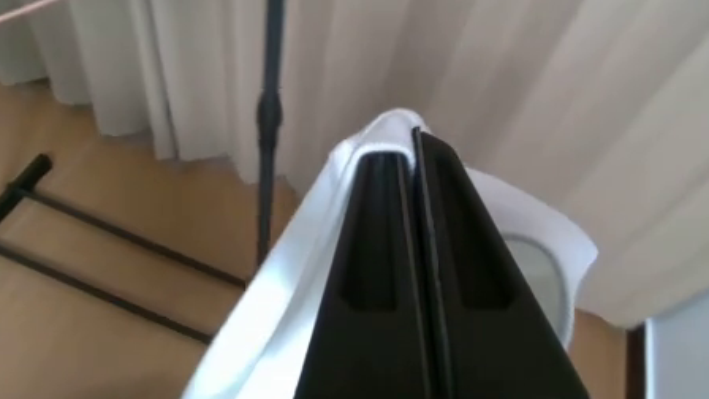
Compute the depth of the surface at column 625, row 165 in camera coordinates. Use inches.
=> Approximately 39.6 inches.
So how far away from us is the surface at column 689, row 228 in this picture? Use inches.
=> Approximately 42.2 inches.
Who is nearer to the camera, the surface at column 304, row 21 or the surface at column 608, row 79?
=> The surface at column 608, row 79.
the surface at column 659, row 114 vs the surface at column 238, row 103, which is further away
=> The surface at column 238, row 103.
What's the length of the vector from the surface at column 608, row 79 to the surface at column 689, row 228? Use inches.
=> Approximately 16.8 inches.
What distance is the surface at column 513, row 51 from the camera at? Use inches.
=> Approximately 36.1 inches.
